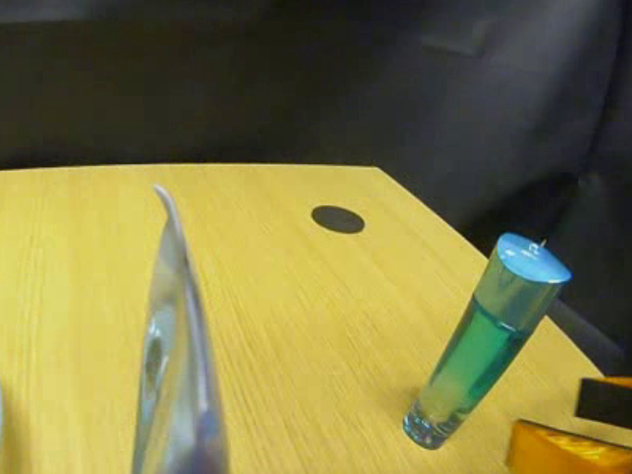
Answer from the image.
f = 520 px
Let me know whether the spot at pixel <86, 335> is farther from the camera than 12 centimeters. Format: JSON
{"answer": true}
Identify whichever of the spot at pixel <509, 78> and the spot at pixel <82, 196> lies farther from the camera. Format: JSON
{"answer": "spot at pixel <509, 78>"}
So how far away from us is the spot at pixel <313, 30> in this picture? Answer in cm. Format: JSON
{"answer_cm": 52.7}
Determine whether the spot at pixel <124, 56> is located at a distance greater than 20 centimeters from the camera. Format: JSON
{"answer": true}
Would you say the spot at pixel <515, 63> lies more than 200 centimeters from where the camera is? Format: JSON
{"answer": false}
